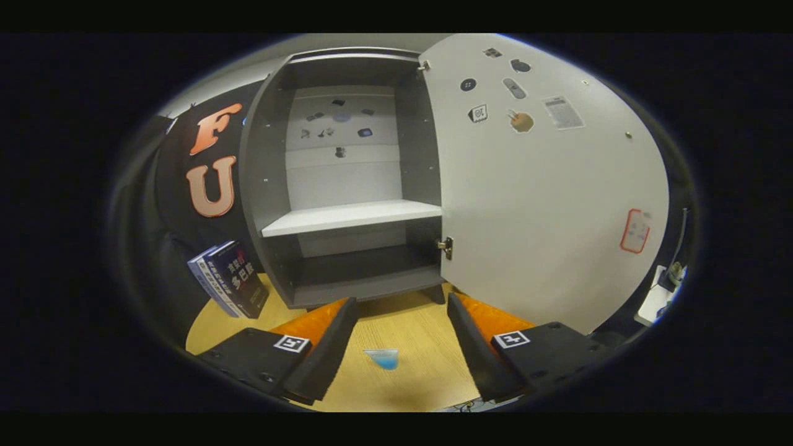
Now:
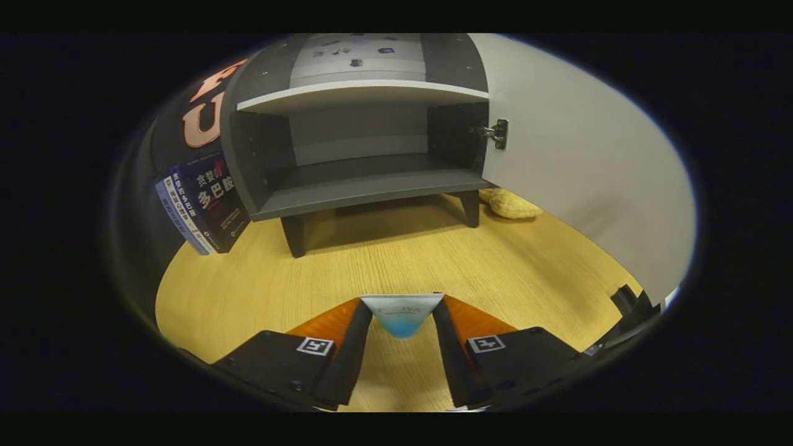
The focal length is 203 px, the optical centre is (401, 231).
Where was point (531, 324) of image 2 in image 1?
hidden
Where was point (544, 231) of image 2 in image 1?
hidden
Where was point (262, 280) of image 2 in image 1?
hidden
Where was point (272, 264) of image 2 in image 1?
hidden
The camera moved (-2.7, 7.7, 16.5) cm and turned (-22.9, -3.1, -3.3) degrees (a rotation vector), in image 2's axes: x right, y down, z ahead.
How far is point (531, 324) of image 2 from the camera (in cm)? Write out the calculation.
In image 1: hidden, so can't triangulate
Estimated depth ≈ 19.3 cm
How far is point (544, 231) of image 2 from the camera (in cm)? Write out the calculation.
In image 1: hidden, so can't triangulate
Estimated depth ≈ 37.3 cm
